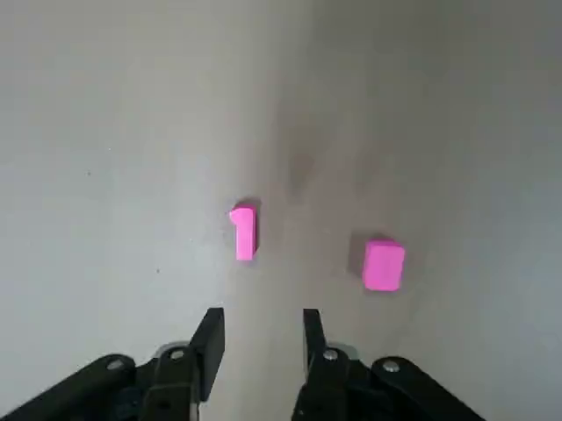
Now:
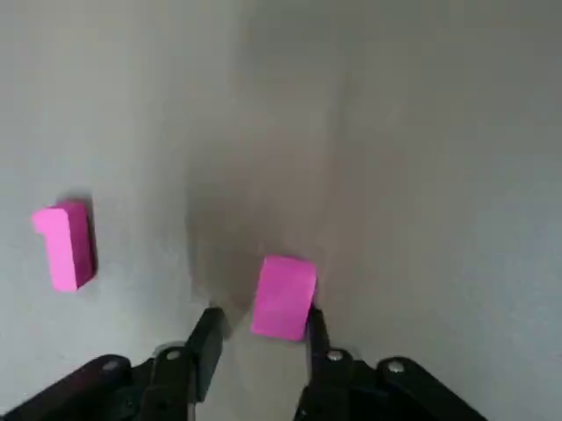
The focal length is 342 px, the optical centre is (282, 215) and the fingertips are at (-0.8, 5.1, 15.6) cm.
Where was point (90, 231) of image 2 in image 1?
[258, 223]
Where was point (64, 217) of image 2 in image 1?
[250, 214]
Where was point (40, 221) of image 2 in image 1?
[235, 216]
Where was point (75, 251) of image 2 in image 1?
[252, 235]
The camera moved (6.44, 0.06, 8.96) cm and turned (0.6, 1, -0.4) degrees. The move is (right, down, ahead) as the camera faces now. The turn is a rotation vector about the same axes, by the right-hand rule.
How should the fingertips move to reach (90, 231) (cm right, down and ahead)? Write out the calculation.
Same point in image 1: (258, 223)
Lens distortion: small
Corrected for the turn = (258, 223) rotated by (-0.6, -1, 0.4) degrees = (252, 226)
Shift in x = 252 - 90 = 162 px
Pixels from centre = 252 - 282 = -30 px
Depth = (focal length * move right - pixels from centre * move ahead) / shift = (342 * 6.44 - (-30) * 8.96) / 162 = (2202.48 - (-268.8)) / 162 = 2471.28 / 162 = 15.3 cm
Right of the camera = (x - centre x) * depth / focal length = (90 - 282) * 15.3 / 342 = -8.6 cm
Down from the camera = (y - centre y) * depth / focal length = (231 - 215) * 15.3 / 342 = 0.7 cm
From the fingertips = (right, down, depth) - fingertips = (-8.6, 0.7, 15.3) - (-0.8, 5.1, 15.6) = (-7.8, -4.4, -0.3) cm
Between the fingers? no
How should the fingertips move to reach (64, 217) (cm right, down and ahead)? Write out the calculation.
Same point in image 1: (250, 214)
Lens distortion: small
Corrected for the turn = (250, 214) rotated by (-0.6, -1, 0.4) degrees = (244, 217)
Shift in x = 244 - 64 = 180 px
Pixels from centre = 244 - 282 = -38 px
Depth = (focal length * move right - pixels from centre * move ahead) / shift = (342 * 6.44 - (-38) * 8.96) / 180 = (2202.48 - (-340.48)) / 180 = 2542.96 / 180 = 14.1 cm
Right of the camera = (x - centre x) * depth / focal length = (64 - 282) * 14.1 / 342 = -9.0 cm
Down from the camera = (y - centre y) * depth / focal length = (217 - 215) * 14.1 / 342 = 0.1 cm
From the fingertips = (right, down, depth) - fingertips = (-9.0, 0.1, 14.1) - (-0.8, 5.1, 15.6) = (-8.2, -5.0, -1.5) cm
Between the fingers? no
